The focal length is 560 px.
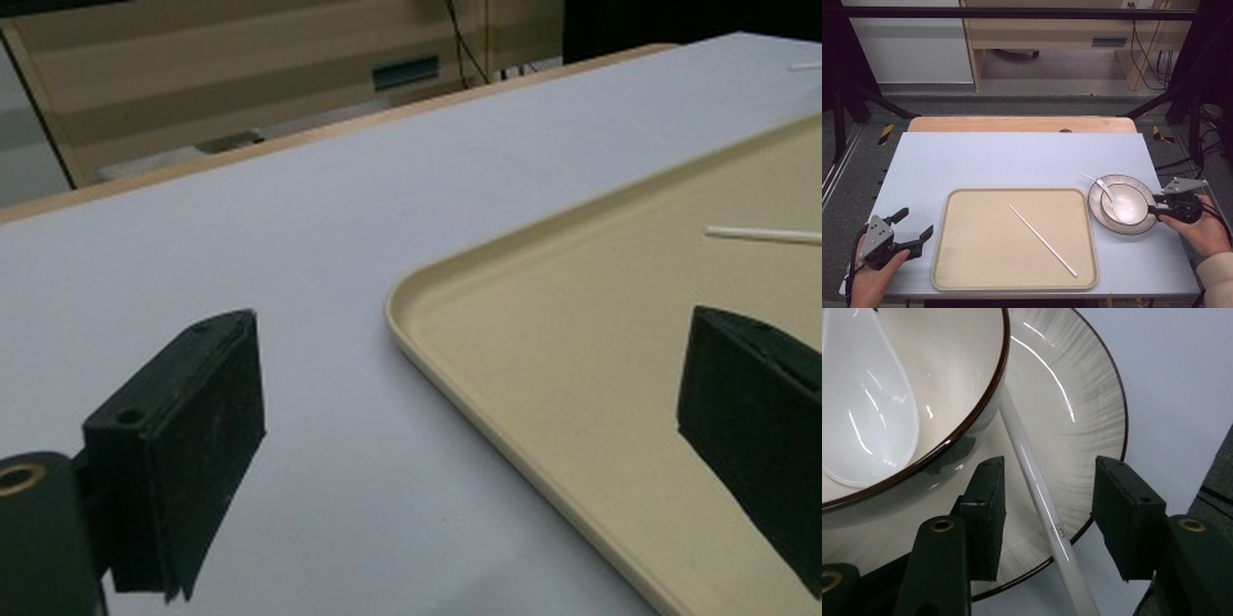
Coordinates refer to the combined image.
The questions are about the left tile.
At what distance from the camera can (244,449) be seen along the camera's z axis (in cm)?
9.0

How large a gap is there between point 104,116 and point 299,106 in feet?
1.477

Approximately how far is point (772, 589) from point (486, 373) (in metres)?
0.105

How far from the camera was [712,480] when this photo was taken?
165 mm

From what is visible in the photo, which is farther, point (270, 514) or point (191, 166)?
point (191, 166)

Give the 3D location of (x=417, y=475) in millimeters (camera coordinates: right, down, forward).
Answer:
(2, 53, 177)

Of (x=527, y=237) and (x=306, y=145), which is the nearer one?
(x=527, y=237)

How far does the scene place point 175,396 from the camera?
6.9 cm

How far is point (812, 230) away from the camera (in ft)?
0.896

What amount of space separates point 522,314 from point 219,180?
25.5 centimetres

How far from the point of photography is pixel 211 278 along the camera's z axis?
28.5 centimetres

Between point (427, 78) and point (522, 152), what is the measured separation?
1.280 metres

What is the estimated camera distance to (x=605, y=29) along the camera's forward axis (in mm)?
1367

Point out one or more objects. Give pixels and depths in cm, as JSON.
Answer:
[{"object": "tray", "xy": [584, 385], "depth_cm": 20.1}]

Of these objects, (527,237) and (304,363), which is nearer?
(304,363)

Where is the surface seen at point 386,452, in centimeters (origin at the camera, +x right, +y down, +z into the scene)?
(-0.8, 4.8, 18.5)

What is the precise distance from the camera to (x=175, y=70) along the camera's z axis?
1246mm

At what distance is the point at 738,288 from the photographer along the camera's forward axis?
0.787 feet
